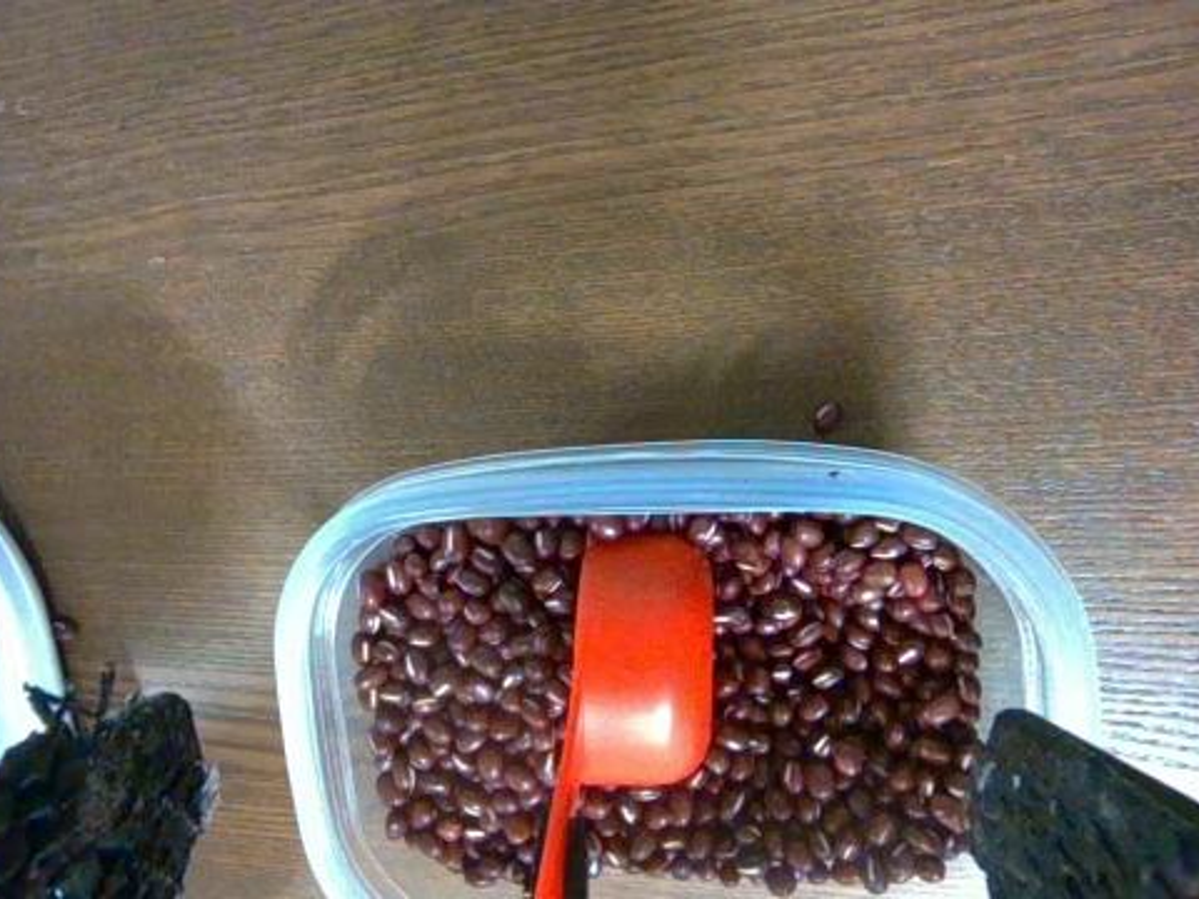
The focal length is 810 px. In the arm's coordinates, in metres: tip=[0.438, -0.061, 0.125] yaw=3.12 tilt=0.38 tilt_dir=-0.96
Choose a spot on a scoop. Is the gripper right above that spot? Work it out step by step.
Scoop: at (643, 655)
Where the gripper would land: (681, 576)
Gap right in the image ≈ -0.005 m
Gap up in the image ≈ -0.012 m
Image right, in the arm's axes = (cos(yaw), sin(yaw)) = (cos(3.12), sin(3.12)) = (-1.000, 0.022)
Image up, in the arm's axes = (-sin(yaw), cos(yaw)) = (-0.022, -1.000)
Move = gap right × image right + gap up × image up = -0.005 × (-1.000, 0.022) + (-0.012) × (-0.022, -1.000) = (0.005, 0.012) m
Goal = tip + move = (0.438, -0.061) + (0.005, 0.012) = (0.443, -0.049) m
Length of the move = √(0.005² + 0.012²) = 0.013 m
Lined up (within 0.02 m)? 0.013 < 0.02, so yes
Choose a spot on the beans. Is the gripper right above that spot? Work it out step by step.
Beans: at (855, 700)
Where the gripper would land: (681, 576)
Gap right in the image ≈ 0.038 m
Gap up in the image ≈ -0.030 m
Image right, in the arm's axes = (cos(yaw), sin(yaw)) = (cos(3.12), sin(3.12)) = (-1.000, 0.022)
Image up, in the arm's axes = (-sin(yaw), cos(yaw)) = (-0.022, -1.000)
Move = gap right × image right + gap up × image up = 0.038 × (-1.000, 0.022) + (-0.030) × (-0.022, -1.000) = (-0.037, 0.031) m
Goal = tip + move = (0.438, -0.061) + (-0.037, 0.031) = (0.401, -0.030) m
Length of the move = √((-0.037)² + 0.031²) = 0.048 m
Lined up (within 0.02 m)? 0.048 ≥ 0.02, so no
